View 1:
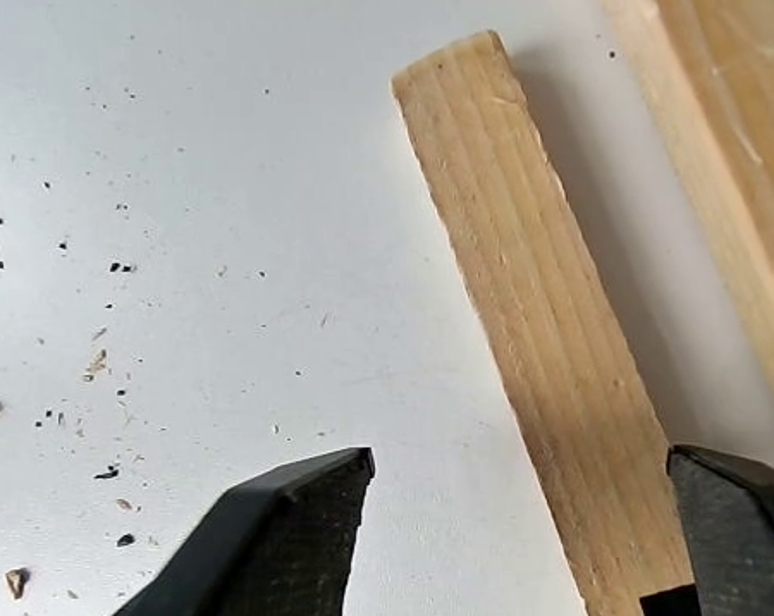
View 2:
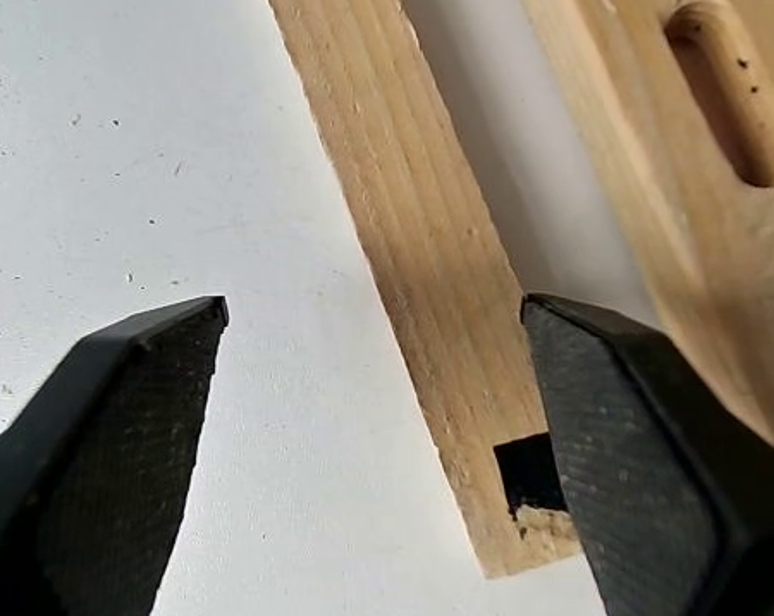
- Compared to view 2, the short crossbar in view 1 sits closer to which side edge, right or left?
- Right.
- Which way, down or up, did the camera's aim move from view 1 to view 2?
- Down.
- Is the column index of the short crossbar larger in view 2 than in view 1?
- No.
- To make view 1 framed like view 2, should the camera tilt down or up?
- Down.
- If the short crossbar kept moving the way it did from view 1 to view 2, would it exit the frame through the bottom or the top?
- The top.
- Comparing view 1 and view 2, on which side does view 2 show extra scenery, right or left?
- Right.
